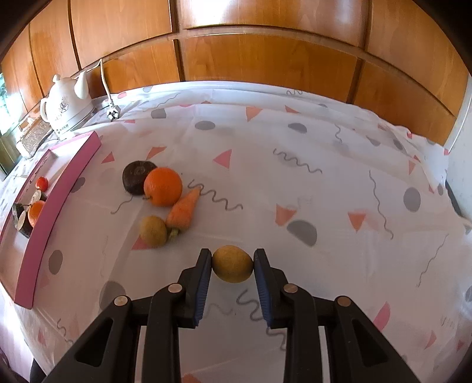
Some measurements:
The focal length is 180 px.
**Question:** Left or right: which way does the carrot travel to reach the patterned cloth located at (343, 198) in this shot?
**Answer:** right

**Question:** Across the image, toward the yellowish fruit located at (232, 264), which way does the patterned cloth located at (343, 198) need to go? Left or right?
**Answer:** left

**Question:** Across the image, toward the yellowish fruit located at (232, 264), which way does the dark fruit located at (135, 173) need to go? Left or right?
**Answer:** right

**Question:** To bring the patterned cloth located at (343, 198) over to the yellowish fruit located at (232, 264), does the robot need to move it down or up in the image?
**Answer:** down

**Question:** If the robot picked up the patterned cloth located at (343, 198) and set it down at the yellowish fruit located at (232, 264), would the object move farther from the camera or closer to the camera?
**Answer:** closer

